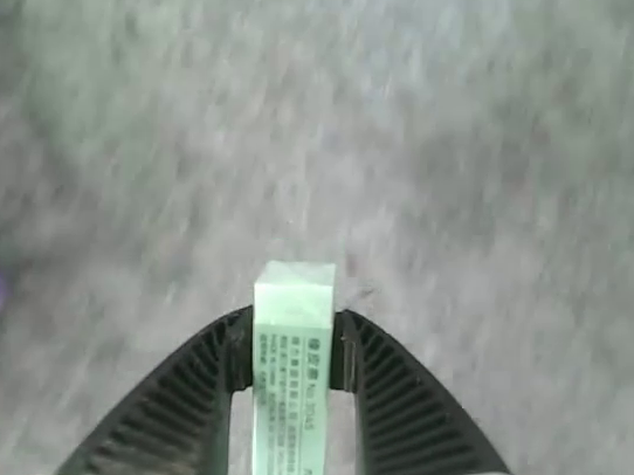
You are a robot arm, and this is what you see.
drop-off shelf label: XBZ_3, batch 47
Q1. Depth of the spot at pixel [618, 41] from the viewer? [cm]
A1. approximately 18.2cm

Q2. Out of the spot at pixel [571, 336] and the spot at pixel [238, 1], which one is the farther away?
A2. the spot at pixel [571, 336]

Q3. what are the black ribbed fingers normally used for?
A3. They're used for gripping and holding objects.

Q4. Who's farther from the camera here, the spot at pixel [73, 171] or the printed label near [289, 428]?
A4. the spot at pixel [73, 171]

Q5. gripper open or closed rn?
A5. Closed on an item

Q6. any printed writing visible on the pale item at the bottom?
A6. Yes, there is printed writing on it.

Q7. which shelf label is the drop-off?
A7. The drop-off shelf label is XBZ_3.

